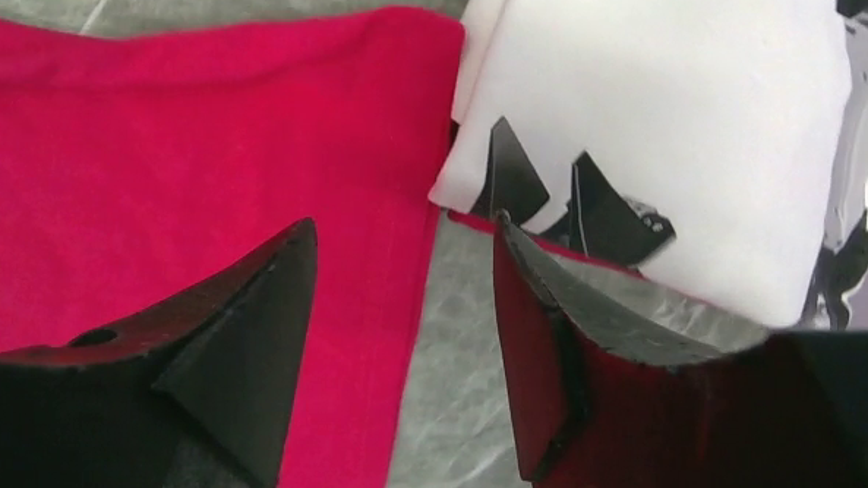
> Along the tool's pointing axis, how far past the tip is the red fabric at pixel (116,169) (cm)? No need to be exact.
Looks like 5 centimeters.
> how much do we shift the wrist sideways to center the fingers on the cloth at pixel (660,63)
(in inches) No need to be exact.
Just about 4 inches to the right.
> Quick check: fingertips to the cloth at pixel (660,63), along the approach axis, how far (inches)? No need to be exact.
Roughly 3 inches.
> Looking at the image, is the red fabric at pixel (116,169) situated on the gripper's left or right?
The answer is left.
